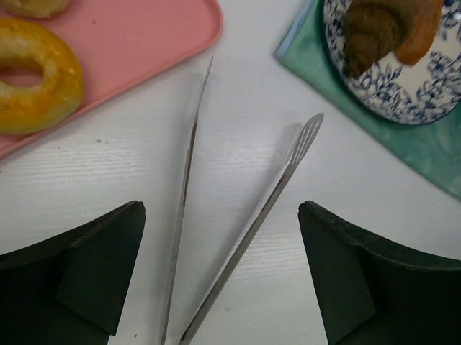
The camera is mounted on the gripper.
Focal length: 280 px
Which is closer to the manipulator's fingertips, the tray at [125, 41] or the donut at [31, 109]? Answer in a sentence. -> The donut, it's closer.
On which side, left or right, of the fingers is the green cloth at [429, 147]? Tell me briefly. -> My answer: right.
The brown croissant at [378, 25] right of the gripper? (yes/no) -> yes
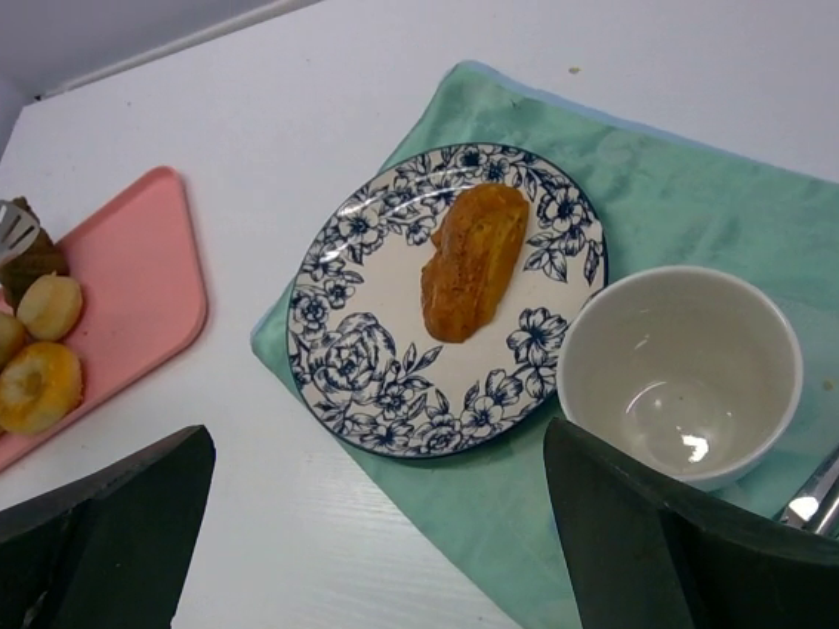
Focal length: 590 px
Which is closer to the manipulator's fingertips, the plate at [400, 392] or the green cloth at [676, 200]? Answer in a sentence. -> The plate, it's closer.
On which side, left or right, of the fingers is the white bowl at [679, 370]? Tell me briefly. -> My answer: right.
